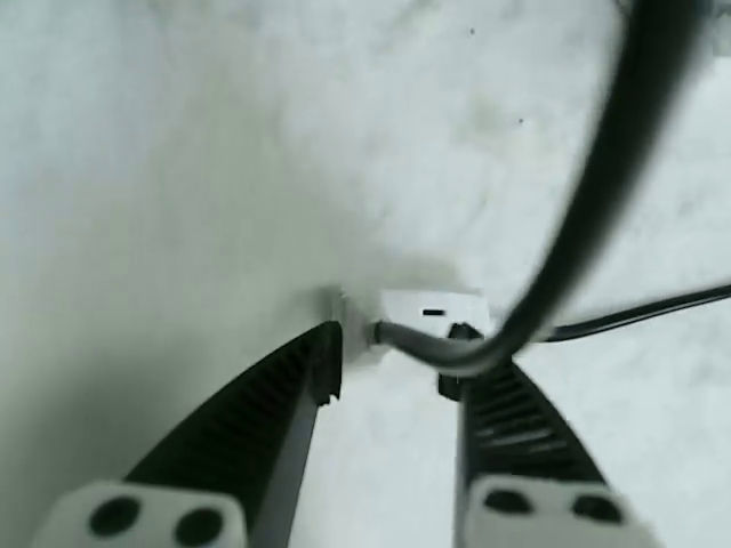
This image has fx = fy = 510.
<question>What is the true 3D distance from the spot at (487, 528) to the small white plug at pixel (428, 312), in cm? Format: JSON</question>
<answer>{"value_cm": 9.2}</answer>
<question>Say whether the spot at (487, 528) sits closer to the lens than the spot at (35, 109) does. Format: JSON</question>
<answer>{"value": true}</answer>
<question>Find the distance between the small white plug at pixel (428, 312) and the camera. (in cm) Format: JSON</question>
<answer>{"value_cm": 16.0}</answer>
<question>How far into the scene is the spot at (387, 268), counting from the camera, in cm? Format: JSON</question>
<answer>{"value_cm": 16.9}</answer>
